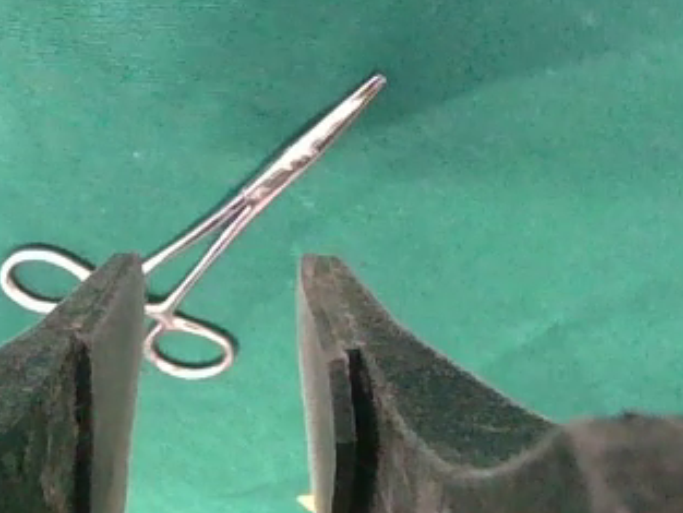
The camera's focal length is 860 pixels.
the spot at pixel (677, 86) camera depth (cm) = 14.3
the spot at pixel (29, 38) camera depth (cm) = 15.2
the spot at pixel (612, 112) camera depth (cm) = 14.9
the spot at pixel (62, 273) camera depth (cm) = 21.4
the spot at pixel (400, 14) camera depth (cm) = 13.9
the spot at pixel (256, 3) camera depth (cm) = 14.0
camera-to-spot at pixel (1, 271) distance (cm) = 21.8
the spot at pixel (256, 3) to the spot at pixel (612, 112) straight line (cm) = 6.3
